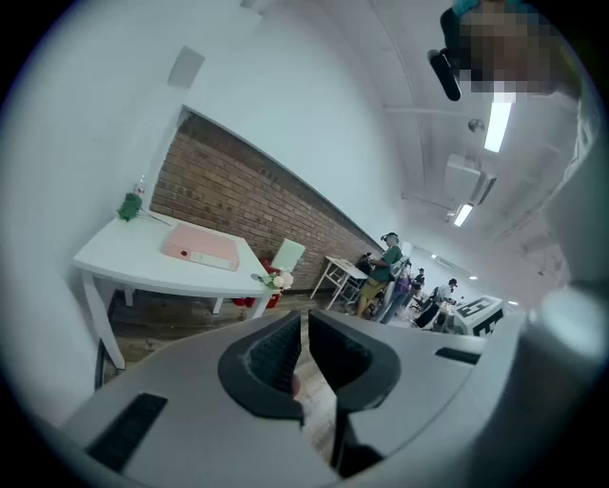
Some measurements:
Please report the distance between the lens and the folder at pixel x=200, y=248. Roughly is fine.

about 0.54 m

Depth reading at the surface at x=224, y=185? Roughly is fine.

about 1.02 m

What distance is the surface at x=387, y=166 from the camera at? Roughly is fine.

about 2.13 m

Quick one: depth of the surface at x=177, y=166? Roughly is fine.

about 0.75 m

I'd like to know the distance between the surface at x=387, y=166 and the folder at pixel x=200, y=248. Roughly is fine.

about 2.82 m

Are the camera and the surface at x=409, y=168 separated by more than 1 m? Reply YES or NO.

YES

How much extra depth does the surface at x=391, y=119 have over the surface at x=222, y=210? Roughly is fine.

about 0.53 m

